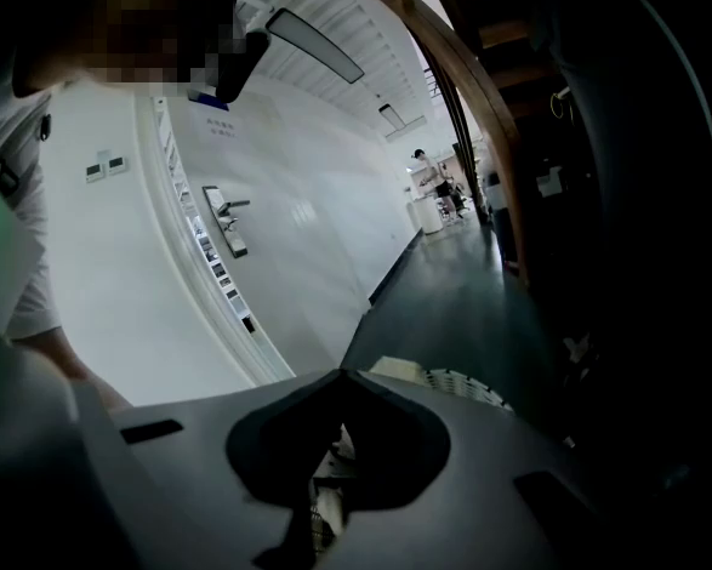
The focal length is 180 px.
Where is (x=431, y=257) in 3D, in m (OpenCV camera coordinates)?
(0.905, -0.329, 2.104)

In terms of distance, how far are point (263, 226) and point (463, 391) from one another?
96.5 centimetres

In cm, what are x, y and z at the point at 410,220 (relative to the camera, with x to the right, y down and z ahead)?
(103.8, -123.0, 329.2)

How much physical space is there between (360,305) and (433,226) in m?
2.577

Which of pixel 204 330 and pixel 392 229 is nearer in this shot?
pixel 204 330

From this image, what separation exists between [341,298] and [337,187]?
1.033 meters

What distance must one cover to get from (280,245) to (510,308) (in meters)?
1.280

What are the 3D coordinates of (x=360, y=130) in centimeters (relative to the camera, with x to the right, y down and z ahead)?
(9.8, -253.4, 246.9)

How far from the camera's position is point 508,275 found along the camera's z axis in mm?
1083

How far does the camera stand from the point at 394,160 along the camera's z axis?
3587mm

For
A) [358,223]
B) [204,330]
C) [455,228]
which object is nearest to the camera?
[204,330]

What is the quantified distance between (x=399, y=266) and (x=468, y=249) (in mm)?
863

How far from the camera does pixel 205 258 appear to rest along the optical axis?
2.074 feet

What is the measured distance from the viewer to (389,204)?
257.6 centimetres

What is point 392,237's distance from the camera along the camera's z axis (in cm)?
236.4

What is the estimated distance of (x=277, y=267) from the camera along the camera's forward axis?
83.8 cm

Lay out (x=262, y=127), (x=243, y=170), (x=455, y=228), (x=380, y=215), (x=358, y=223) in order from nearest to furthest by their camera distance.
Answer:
(x=243, y=170)
(x=262, y=127)
(x=358, y=223)
(x=380, y=215)
(x=455, y=228)

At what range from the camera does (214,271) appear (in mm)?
642

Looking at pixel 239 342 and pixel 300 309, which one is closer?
pixel 239 342

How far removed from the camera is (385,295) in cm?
175.1

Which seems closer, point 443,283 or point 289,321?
point 289,321

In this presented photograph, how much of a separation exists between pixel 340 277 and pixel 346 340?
452 mm

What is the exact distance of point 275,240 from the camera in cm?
86.4
